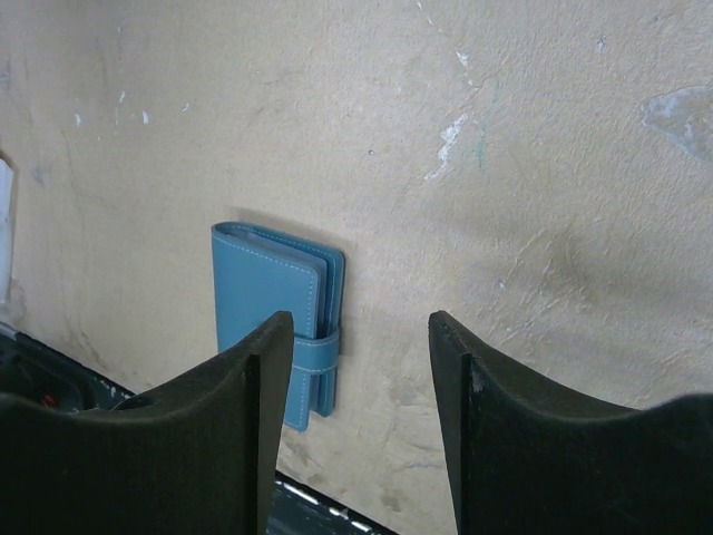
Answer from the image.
Not the pixel distance, the real one: how far is the spot at pixel x=348, y=33 from the spot at pixel x=423, y=172? Give it in millimetres. 65
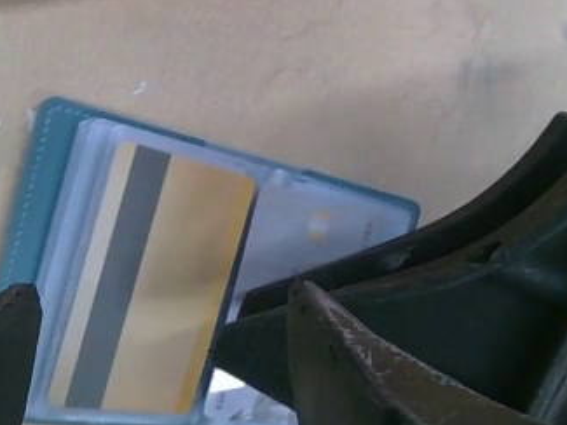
Not the pixel distance, the real one: how far is the spot at pixel x=503, y=239 from the spot at pixel x=18, y=296? Give it in millimetres. 113
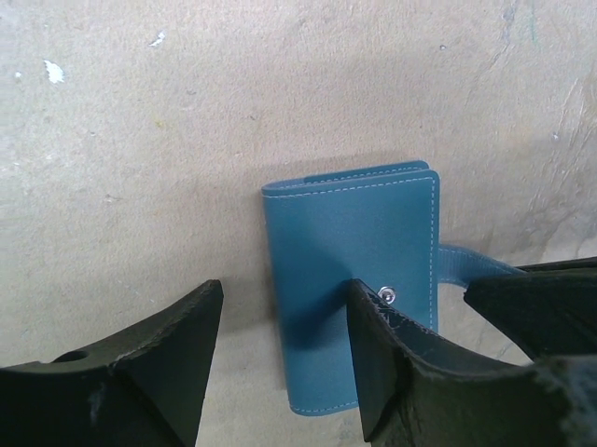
Not the pixel distance, the real one: how far is the spot at pixel x=339, y=334 from the spot at pixel x=106, y=155? Give it in millimetres. 116
